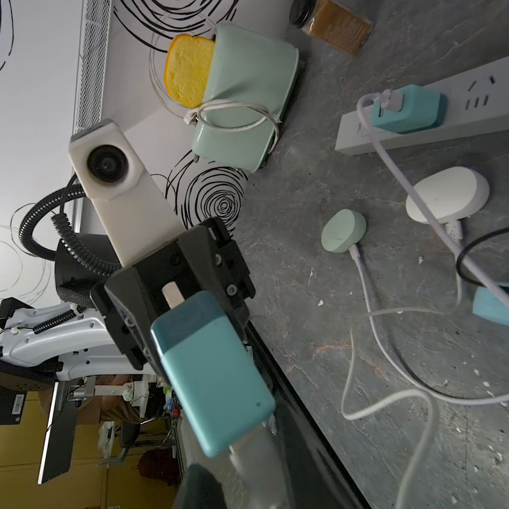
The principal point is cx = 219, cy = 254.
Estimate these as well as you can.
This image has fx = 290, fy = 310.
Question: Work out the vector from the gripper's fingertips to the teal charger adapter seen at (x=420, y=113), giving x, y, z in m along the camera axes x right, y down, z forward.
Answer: 0.183, -0.170, 0.166

